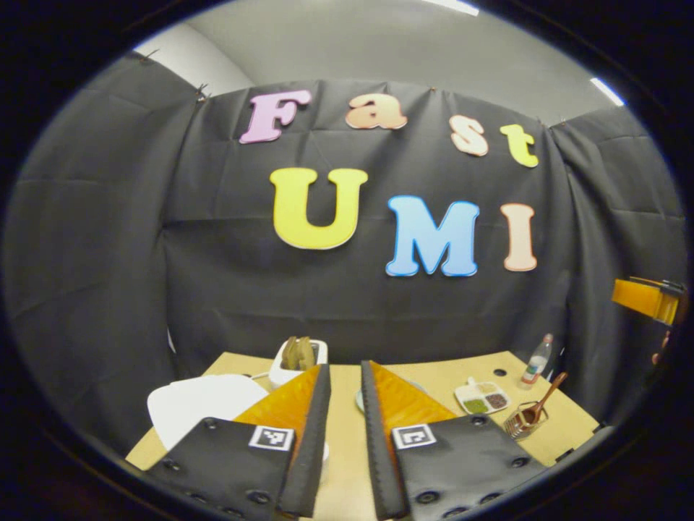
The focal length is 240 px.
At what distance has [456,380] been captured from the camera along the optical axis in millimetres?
633

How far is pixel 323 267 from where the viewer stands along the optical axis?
2.688 feet

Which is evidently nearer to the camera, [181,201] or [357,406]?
[357,406]

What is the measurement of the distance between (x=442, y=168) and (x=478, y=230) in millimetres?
305

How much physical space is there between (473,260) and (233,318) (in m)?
0.986

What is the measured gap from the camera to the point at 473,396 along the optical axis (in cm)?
50.4

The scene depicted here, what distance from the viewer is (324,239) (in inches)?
31.93

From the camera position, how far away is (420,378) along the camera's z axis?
0.674 meters

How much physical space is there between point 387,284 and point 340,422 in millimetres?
550

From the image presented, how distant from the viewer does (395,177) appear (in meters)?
0.796

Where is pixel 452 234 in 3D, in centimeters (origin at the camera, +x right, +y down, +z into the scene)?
(39.5, -11.3, 79.8)

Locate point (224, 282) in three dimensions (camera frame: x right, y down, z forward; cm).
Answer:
(-47.6, 9.7, 80.4)

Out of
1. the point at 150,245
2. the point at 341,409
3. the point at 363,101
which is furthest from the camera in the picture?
the point at 363,101

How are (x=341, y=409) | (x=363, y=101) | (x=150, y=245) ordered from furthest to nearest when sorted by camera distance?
(x=363, y=101) > (x=150, y=245) > (x=341, y=409)

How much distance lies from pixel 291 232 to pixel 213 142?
62.4 centimetres

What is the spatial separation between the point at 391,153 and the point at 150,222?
40.11 inches

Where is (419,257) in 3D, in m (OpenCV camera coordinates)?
(0.266, -0.014, 0.816)

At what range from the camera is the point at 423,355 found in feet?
2.796

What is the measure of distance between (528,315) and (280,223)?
3.662 feet

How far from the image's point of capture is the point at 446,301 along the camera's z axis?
2.691 ft

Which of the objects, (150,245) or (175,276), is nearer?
(150,245)

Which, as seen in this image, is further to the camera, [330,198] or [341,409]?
[330,198]

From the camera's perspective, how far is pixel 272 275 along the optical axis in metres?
0.814
